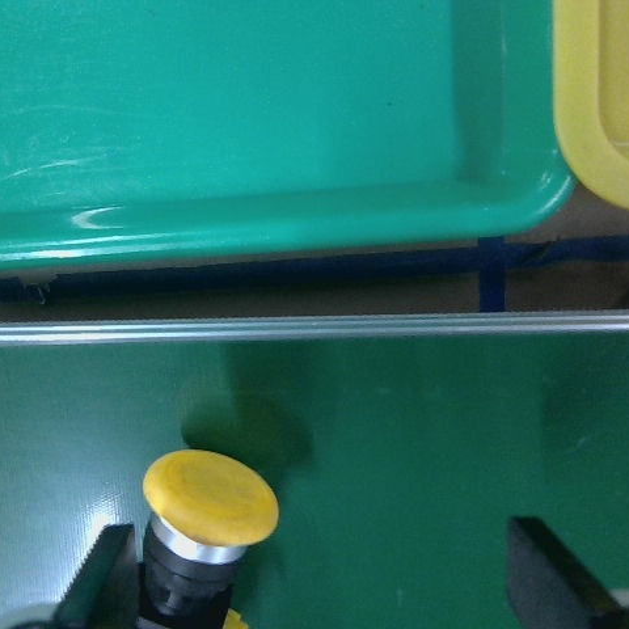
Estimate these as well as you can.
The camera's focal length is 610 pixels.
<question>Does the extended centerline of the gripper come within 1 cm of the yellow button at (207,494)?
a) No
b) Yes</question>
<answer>a)</answer>
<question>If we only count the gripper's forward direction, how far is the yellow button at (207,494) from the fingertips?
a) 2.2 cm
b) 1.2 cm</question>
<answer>b)</answer>
